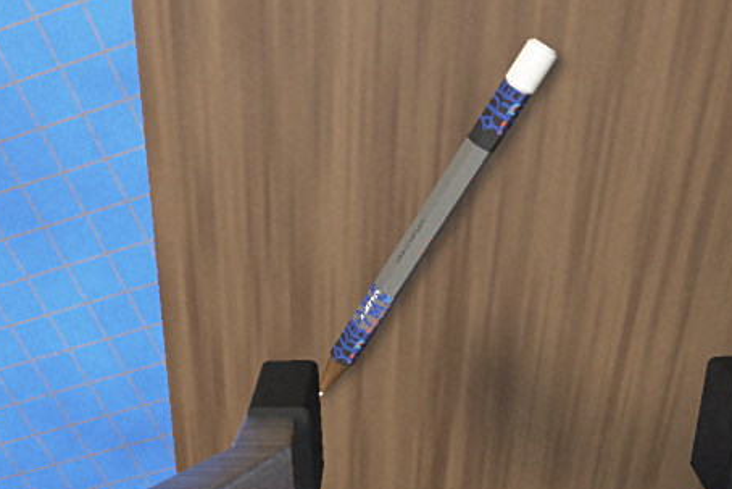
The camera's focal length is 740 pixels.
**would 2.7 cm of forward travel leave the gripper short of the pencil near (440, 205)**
Yes.

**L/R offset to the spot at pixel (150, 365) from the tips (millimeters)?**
Left by 93 mm.

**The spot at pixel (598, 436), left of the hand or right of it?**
Right.

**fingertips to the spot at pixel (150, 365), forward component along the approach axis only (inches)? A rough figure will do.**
~3 in.

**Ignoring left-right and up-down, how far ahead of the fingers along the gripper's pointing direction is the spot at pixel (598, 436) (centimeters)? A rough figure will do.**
~8 cm.

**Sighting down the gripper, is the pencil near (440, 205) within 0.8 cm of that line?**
No.

